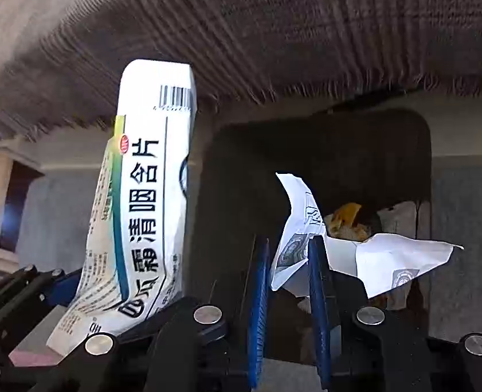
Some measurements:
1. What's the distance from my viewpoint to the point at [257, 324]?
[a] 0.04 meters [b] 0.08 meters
b
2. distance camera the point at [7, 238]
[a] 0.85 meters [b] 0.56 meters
a
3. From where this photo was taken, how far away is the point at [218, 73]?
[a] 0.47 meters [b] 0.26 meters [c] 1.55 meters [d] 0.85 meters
b
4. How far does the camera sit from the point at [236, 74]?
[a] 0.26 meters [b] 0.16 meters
a
